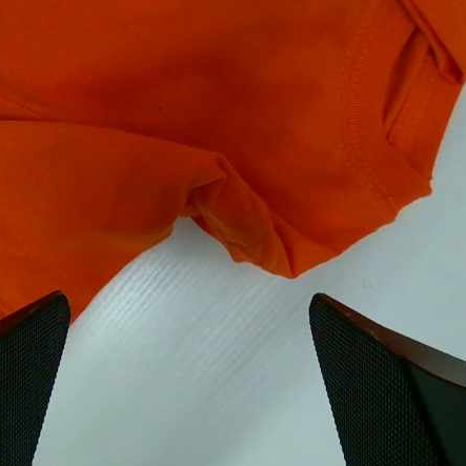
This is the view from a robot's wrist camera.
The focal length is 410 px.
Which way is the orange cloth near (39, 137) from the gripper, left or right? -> left
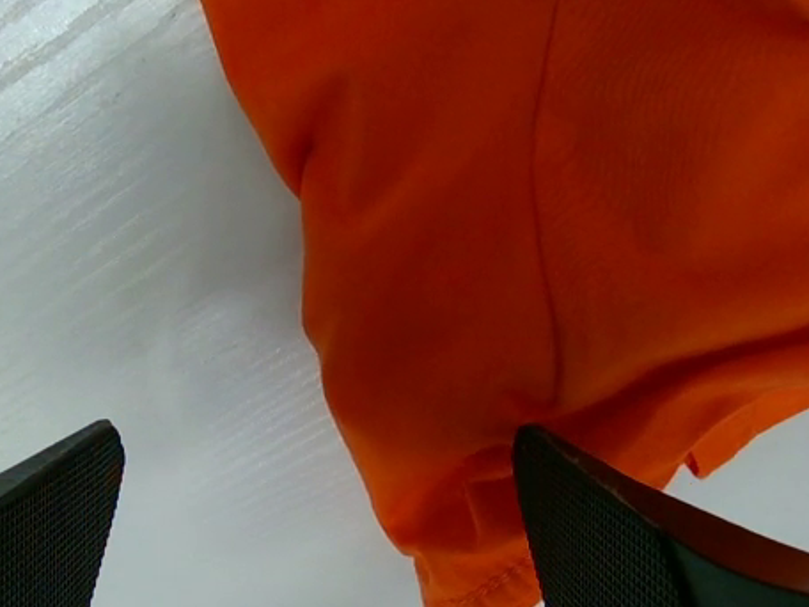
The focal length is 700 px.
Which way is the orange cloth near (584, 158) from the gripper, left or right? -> right
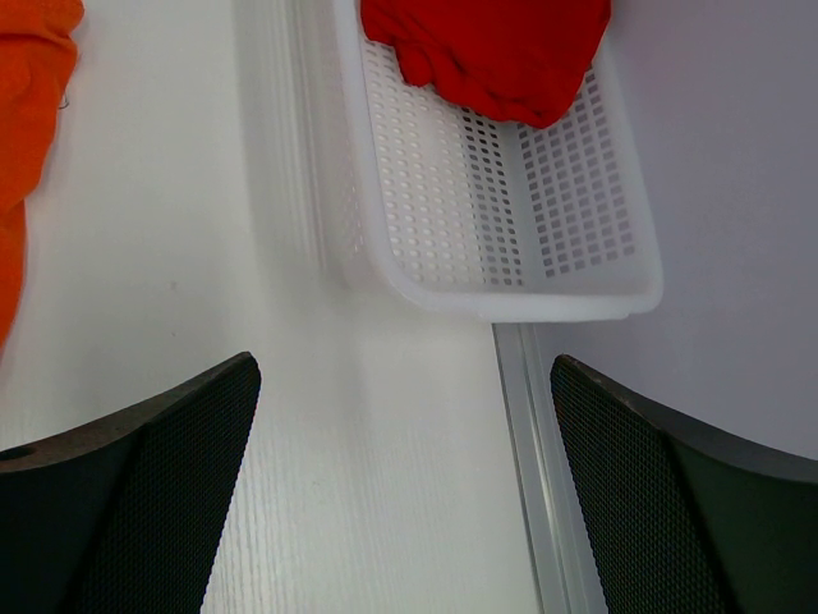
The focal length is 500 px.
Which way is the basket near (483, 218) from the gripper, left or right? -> right
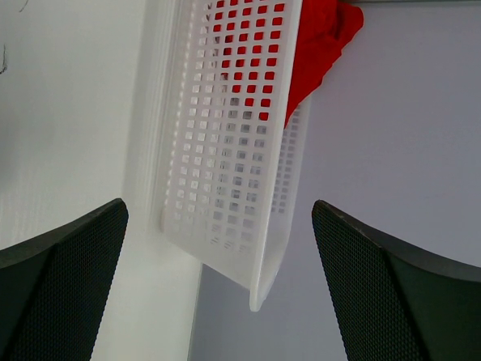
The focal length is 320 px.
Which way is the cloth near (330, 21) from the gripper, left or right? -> right
